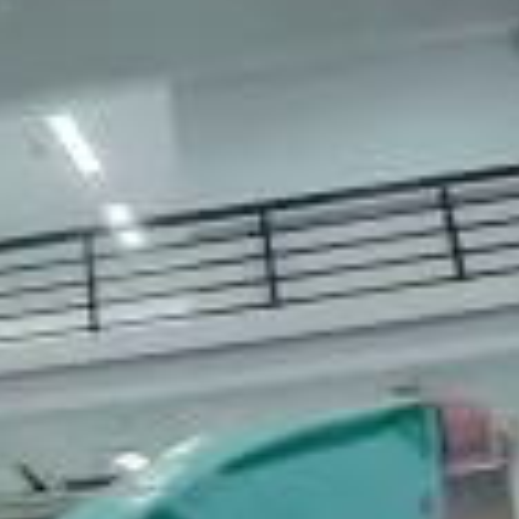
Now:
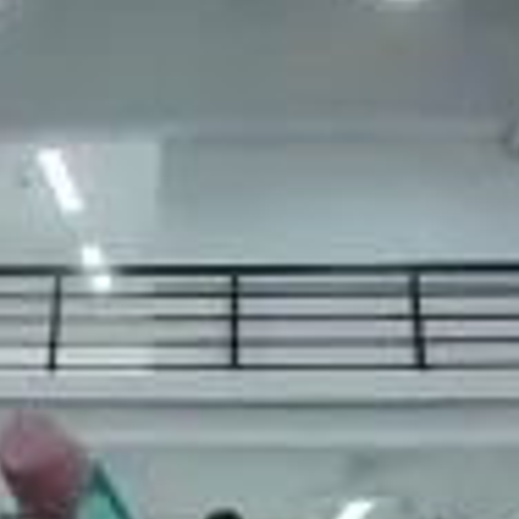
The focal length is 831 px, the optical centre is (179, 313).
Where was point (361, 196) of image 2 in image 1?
[378, 115]
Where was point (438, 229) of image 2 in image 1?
[461, 138]
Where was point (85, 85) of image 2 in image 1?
[86, 45]
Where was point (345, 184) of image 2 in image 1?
[360, 107]
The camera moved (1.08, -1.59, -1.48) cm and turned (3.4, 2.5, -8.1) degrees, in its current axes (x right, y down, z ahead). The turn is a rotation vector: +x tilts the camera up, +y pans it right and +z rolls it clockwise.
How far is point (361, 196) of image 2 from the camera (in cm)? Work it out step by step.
Match in image 1: (378, 115)
Lens distortion: too large to triangulate
Depth ≈ 512.7 cm
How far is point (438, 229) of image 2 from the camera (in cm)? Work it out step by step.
Match in image 1: (461, 138)
Lens distortion: too large to triangulate
Depth ≈ 501.5 cm
